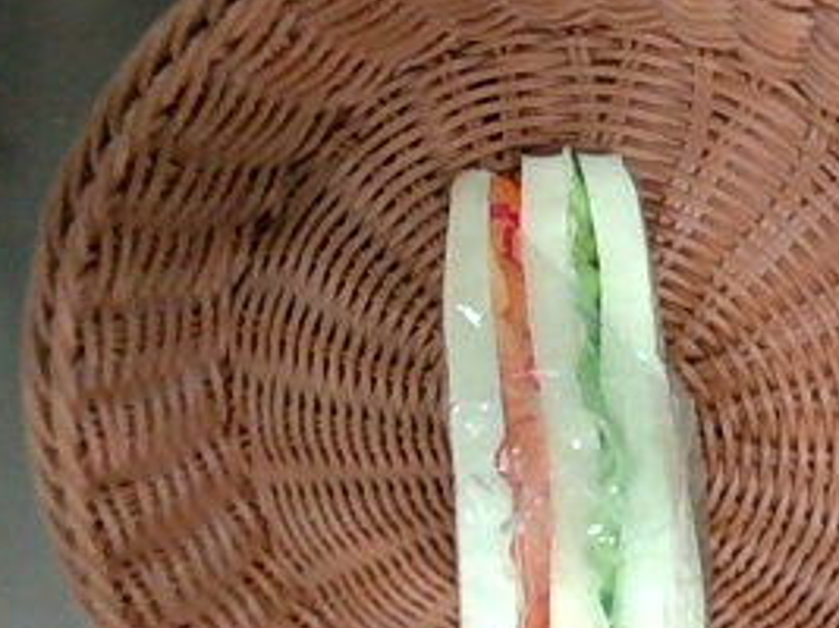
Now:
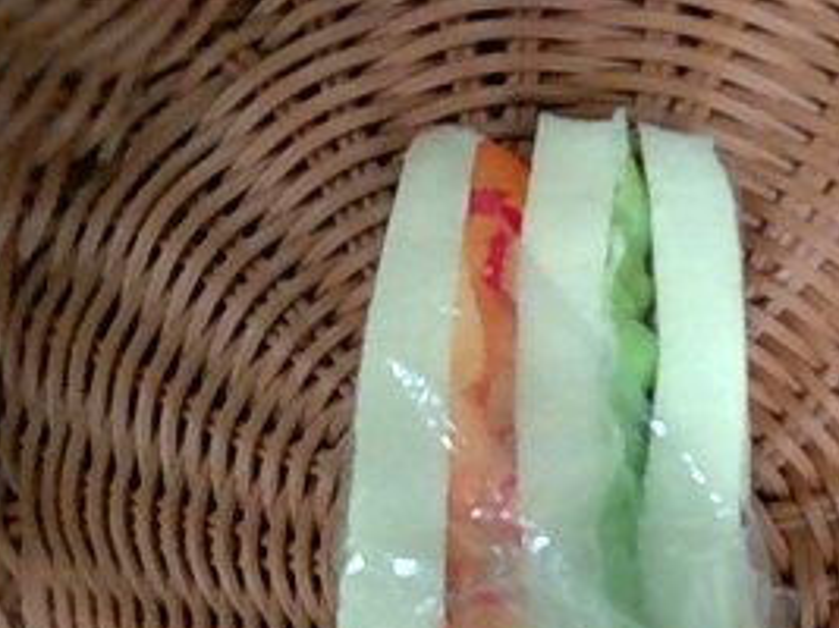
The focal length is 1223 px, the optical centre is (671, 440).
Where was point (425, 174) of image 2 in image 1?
[464, 200]
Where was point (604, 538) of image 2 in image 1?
[580, 378]
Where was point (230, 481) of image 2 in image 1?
[375, 399]
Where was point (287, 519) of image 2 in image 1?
[411, 417]
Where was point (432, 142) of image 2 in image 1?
[465, 181]
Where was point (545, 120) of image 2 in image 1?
[525, 159]
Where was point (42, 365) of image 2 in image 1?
[253, 346]
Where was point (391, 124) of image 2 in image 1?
[440, 171]
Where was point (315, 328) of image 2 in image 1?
[413, 298]
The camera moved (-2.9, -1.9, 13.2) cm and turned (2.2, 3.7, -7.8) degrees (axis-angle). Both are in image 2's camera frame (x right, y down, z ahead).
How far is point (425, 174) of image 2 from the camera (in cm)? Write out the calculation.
Match in image 1: (464, 200)
Lens distortion: small
With the camera's turn undone = (464, 200) rotated by (-2.2, -3.7, 7.8) degrees = (415, 214)
Shift in y = 214 - 174 = 40 px
Pixels from centre = 214 - 440 = -226 px
Depth = (focal length * move down - pixels from centre * move ahead) / shift = (1223 * (-1.9) - (-226) * 13.2) / 40 = (-2323.7 - (-2983.2)) / 40 = 659.5 / 40 = 16.5 cm
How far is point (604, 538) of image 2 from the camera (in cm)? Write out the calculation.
Match in image 1: (580, 378)
Lens distortion: small
With the camera's turn undone = (580, 378) rotated by (-2.2, -3.7, 7.8) degrees = (507, 407)
Shift in y = 407 - 538 = -131 px
Pixels from centre = 407 - 440 = -33 px
Depth = (focal length * move down - pixels from centre * move ahead) / shift = (1223 * (-1.9) - (-33) * 13.2) / (-131) = (-2323.7 - (-435.6)) / (-131) = -1888.1 / (-131) = 14.4 cm
